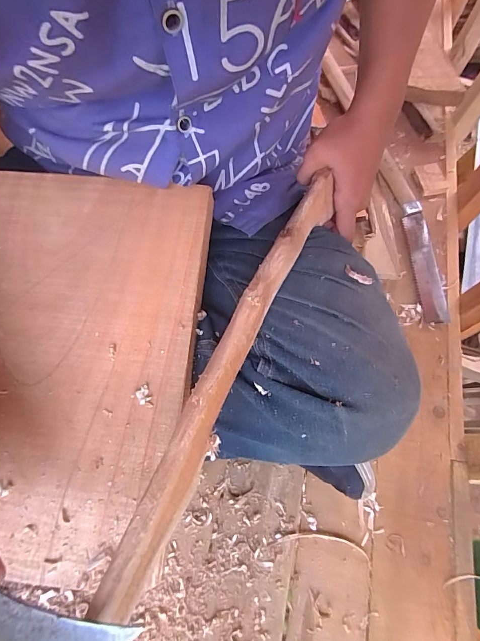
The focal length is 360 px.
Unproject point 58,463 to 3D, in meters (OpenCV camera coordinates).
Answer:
(-0.142, 0.111, 0.271)

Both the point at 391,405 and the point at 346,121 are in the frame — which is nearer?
the point at 391,405

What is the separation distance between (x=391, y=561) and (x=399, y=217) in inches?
18.86

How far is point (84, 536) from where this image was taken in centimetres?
26.1

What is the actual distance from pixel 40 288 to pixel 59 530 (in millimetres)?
192

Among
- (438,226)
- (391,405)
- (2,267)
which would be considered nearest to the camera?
(391,405)

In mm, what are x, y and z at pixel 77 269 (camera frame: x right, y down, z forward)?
(-140, -44, 300)

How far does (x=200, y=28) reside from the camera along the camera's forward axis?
204 mm

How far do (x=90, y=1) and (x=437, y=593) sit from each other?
22.30 inches

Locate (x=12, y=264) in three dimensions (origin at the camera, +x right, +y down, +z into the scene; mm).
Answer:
(-198, -49, 303)

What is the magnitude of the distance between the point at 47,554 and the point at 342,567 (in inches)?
11.98

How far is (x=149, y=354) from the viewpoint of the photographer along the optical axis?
0.937 feet

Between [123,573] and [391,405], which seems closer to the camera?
[123,573]

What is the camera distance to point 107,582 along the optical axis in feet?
0.576

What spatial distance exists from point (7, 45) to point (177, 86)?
9.3 cm

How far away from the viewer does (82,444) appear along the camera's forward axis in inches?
10.72

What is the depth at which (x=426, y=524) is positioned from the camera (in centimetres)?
40.7

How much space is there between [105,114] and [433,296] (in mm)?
479

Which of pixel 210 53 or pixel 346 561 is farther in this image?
pixel 346 561

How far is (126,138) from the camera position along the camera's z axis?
11.29 inches

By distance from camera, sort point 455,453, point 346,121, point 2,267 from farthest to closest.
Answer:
point 455,453 > point 346,121 > point 2,267

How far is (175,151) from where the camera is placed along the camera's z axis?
286 millimetres

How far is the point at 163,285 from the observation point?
0.972 ft
